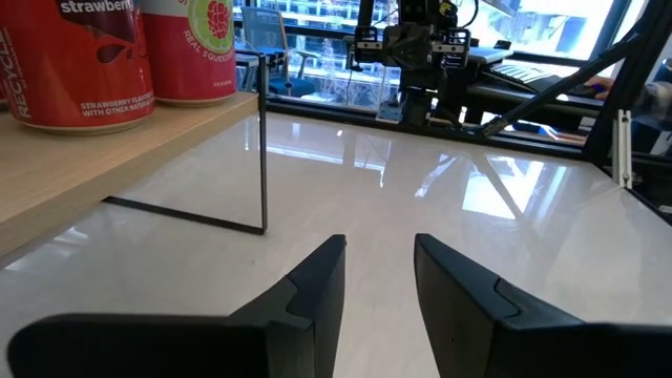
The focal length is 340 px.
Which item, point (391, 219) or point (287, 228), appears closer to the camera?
point (287, 228)

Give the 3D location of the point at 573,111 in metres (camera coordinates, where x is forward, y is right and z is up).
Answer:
(0.846, 0.590, 0.204)

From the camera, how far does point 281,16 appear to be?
276.5 cm

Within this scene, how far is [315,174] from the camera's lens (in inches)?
19.83

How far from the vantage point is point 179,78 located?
0.221m

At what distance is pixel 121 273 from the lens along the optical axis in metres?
0.292

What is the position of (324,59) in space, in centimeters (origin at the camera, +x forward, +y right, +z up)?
(298.1, -12.4, 117.3)

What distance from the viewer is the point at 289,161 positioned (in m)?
0.536

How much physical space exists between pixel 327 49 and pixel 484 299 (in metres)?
3.164

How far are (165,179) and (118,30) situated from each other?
0.311 m

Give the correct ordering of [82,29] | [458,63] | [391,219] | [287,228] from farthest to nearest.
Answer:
[458,63] → [391,219] → [287,228] → [82,29]

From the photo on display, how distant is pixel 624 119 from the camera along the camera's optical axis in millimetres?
623

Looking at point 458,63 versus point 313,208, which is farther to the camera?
point 458,63

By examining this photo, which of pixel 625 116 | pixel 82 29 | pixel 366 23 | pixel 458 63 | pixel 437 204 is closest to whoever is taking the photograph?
pixel 82 29

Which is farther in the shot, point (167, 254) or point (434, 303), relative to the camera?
point (167, 254)

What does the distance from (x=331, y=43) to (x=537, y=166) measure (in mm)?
2656

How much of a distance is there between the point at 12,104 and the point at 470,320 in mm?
221

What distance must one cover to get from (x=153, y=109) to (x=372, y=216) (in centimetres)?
26.9

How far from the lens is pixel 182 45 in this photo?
0.696ft

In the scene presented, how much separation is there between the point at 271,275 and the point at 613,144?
26.79 inches

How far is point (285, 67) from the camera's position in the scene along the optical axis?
2576 mm

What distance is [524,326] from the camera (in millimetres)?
54

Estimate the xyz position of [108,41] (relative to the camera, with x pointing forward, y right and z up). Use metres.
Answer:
(0.162, -0.111, 0.073)
